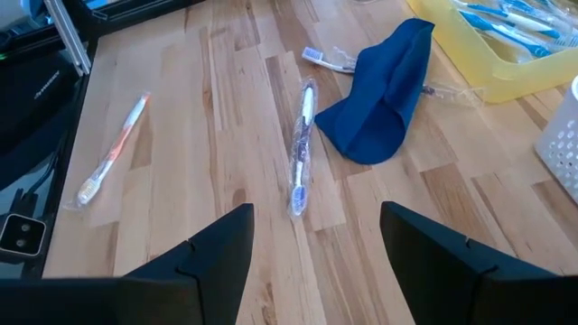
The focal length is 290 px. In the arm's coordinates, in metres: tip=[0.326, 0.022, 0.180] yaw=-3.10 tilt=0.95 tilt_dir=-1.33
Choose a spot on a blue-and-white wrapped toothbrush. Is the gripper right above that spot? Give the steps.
Blue-and-white wrapped toothbrush: pixel (302, 146)
Going straight down, the gripper lands at: (359, 291)
Offset right in the image: about -0.047 m
Offset up in the image: about 0.158 m
Image right, in the arm's axes = (cos(yaw), sin(yaw)) = (cos(-3.10), sin(-3.10)) = (-0.999, -0.042)
Image up, in the arm's axes = (-sin(yaw), cos(yaw)) = (0.042, -0.999)
Move = offset right * image right + offset up * image up = -0.047 * (-0.999, -0.042) + 0.158 * (0.042, -0.999) = (0.054, -0.156) m
Target = tip + move = (0.326, 0.022) + (0.054, -0.156) = (0.380, -0.134) m
Length of the move = sqrt(0.054^2 + (-0.156)^2) = 0.165 m
Lined up (within 0.02 m)? 0.165 >= 0.02, so no
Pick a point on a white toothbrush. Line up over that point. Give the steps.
White toothbrush: pixel (319, 60)
Going straight down, the gripper lands at: (359, 291)
Offset right in the image: about -0.022 m
Offset up in the image: about 0.300 m
Image right, in the arm's axes = (cos(yaw), sin(yaw)) = (cos(-3.10), sin(-3.10)) = (-0.999, -0.042)
Image up, in the arm's axes = (-sin(yaw), cos(yaw)) = (0.042, -0.999)
Move = offset right * image right + offset up * image up = -0.022 * (-0.999, -0.042) + 0.300 * (0.042, -0.999) = (0.035, -0.299) m
Target = tip + move = (0.326, 0.022) + (0.035, -0.299) = (0.361, -0.277) m
Length of the move = sqrt(0.035^2 + (-0.299)^2) = 0.301 m
Lined up before moving (within 0.02 m)? 0.301 >= 0.02, so no
